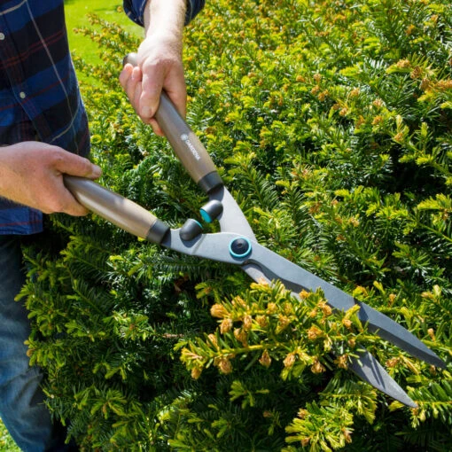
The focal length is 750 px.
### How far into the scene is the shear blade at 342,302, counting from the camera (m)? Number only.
0.85

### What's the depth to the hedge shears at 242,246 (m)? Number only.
0.91

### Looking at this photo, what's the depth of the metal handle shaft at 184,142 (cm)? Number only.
101

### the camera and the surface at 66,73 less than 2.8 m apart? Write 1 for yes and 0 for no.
1

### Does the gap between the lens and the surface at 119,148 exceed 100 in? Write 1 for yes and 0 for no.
0

